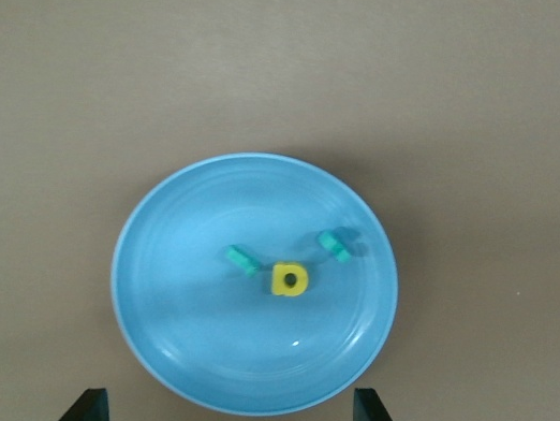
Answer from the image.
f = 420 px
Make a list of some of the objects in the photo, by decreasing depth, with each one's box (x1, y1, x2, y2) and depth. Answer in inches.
- blue plate: [112, 154, 398, 416]; 12.3 in
- yellow plastic piece: [271, 262, 309, 296]; 11.7 in
- teal plastic piece: [226, 246, 262, 277]; 11.6 in
- teal plastic piece: [318, 231, 351, 263]; 11.1 in

